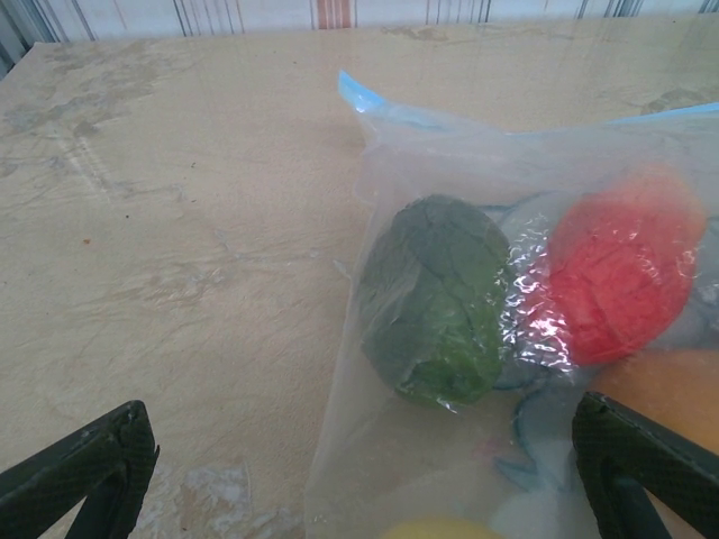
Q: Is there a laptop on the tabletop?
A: No, there's no laptop.
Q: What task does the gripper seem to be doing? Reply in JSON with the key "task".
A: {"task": "reaching toward or handling a plastic bag with colorful objects in it"}
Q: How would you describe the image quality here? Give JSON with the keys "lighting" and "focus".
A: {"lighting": "dim and soft, with some glare on the plastic", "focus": "somewhat soft"}
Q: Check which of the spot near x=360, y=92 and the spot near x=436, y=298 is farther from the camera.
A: It's the spot near x=360, y=92.
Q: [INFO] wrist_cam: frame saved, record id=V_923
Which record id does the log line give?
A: The record id is V_923.
